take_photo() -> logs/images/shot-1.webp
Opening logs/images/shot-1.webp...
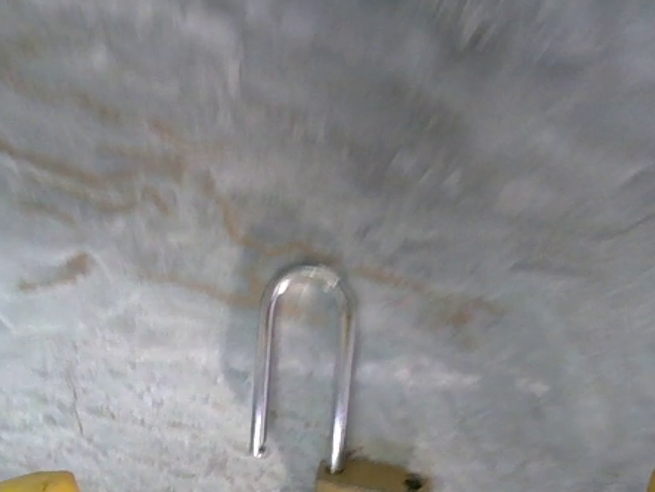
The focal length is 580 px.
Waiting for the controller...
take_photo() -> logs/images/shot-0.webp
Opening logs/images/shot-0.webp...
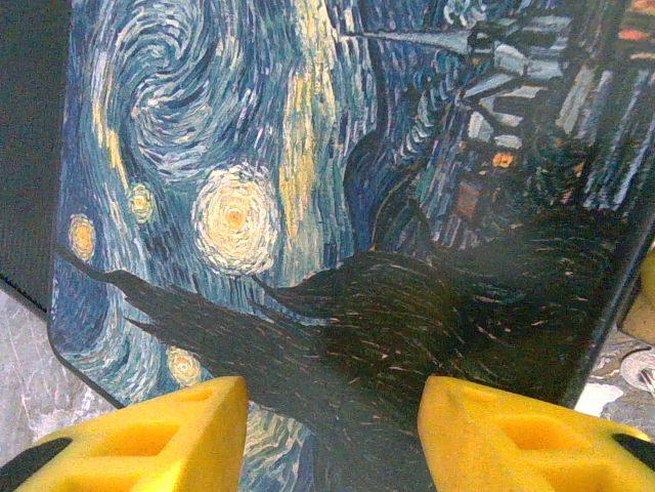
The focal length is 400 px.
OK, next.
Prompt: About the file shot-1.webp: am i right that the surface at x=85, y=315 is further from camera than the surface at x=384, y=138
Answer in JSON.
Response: {"estimate": true}

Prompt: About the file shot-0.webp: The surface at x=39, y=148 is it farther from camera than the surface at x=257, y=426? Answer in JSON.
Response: {"estimate": true}

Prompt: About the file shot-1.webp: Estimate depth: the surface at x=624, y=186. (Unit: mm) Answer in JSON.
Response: {"estimate_mm": 124}

